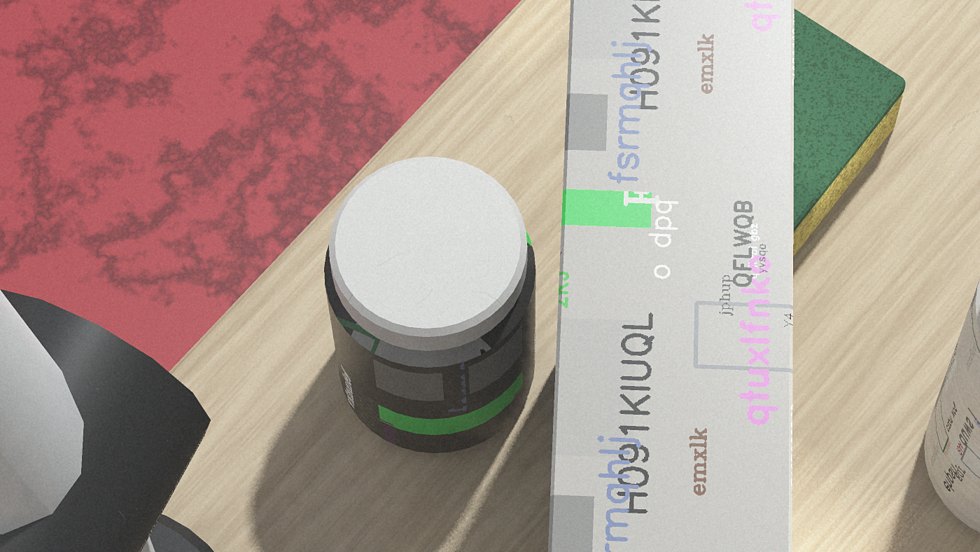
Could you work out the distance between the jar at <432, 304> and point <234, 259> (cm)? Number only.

79.3

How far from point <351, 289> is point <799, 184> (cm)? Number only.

17.4

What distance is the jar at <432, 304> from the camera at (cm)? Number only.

86.6

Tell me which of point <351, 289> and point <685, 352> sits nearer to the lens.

point <685, 352>

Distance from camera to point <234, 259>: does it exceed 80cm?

yes

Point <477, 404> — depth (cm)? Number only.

91.7

